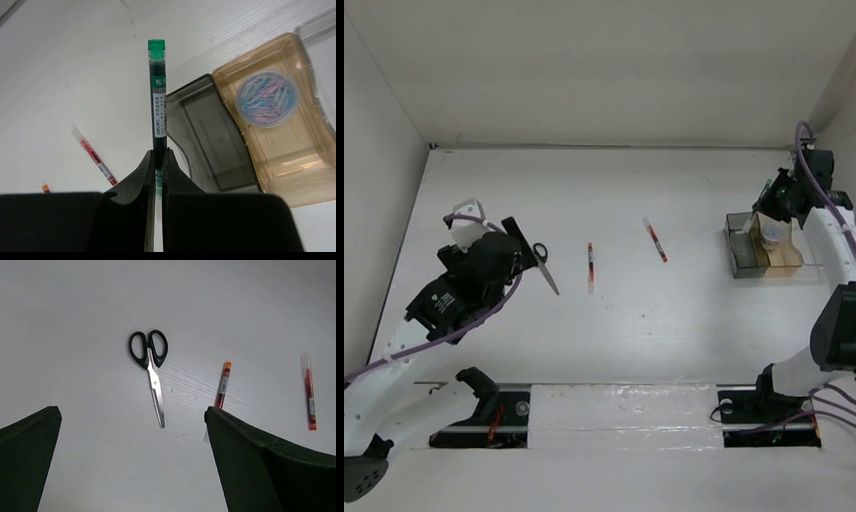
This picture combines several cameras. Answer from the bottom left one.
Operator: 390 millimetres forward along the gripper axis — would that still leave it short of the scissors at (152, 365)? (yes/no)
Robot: No.
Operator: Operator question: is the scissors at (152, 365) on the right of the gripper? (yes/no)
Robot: Yes.
